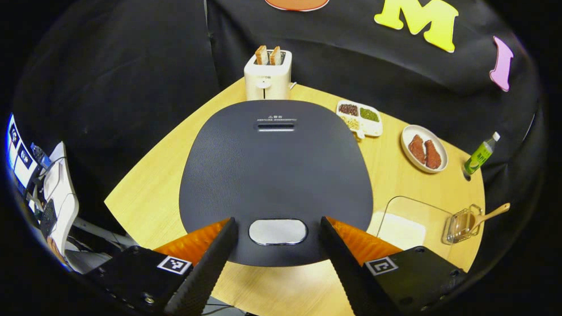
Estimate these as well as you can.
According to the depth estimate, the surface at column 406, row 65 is 18.7 inches from the camera.
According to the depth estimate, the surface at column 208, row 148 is 7.5 inches from the camera.
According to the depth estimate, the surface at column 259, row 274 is 9.8 inches from the camera.
